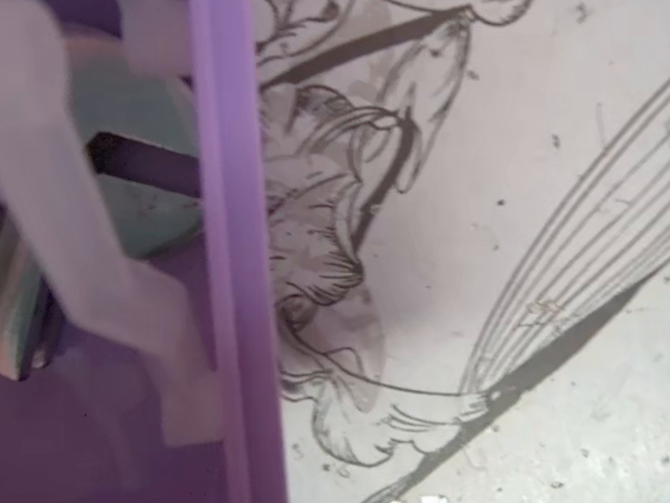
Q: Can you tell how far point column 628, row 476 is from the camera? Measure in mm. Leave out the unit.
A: 148
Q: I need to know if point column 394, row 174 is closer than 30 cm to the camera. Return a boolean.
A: true
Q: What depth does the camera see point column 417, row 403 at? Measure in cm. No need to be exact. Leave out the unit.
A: 15
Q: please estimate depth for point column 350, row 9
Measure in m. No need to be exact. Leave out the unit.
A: 0.14
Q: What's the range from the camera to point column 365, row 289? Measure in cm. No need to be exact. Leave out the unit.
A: 14
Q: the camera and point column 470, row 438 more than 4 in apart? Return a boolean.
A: true
